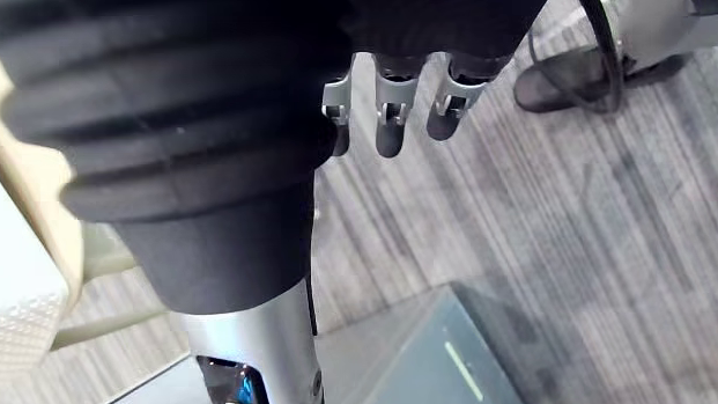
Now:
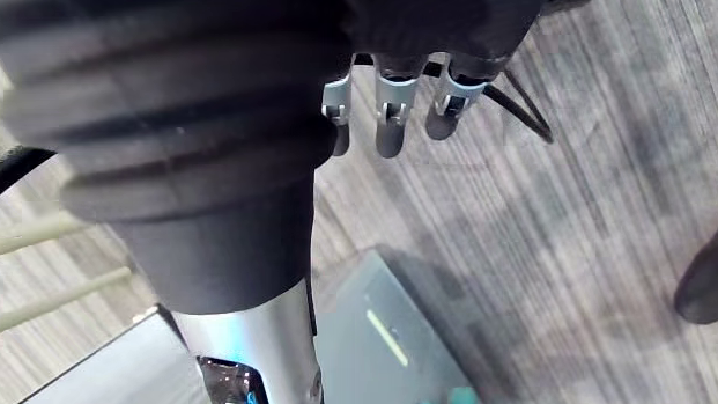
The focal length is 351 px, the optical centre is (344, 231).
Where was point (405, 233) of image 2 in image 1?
[480, 274]
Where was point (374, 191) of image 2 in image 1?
[451, 232]
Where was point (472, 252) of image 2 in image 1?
[547, 297]
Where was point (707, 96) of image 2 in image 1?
out of view
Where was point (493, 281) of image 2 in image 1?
[568, 328]
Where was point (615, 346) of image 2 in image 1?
out of view
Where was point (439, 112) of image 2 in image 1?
on the gripper
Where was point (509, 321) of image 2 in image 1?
[584, 370]
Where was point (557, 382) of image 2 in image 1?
out of view
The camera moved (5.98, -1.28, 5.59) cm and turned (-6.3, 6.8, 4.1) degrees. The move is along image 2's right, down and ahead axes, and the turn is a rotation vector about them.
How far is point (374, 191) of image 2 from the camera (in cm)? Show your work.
In image 1: (451, 232)
Lens distortion: small
Corrected for the turn = (451, 232) rotated by (6.3, -6.8, -4.1) degrees = (406, 188)
Disparity in x = 406 - 374 = 32 px
Pixels from centre = 406 - 344 = 62 px
Depth = (focal length * move right - pixels from centre * move ahead) / disparity = (351 * 5.98 - 62 * 5.59) / 32 = (2098.98 - 346.58) / 32 = 1752.4 / 32 = 54.8 cm
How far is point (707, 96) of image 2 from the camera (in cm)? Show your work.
In image 1: out of view, so can't triangulate
Depth: about 38.1 cm
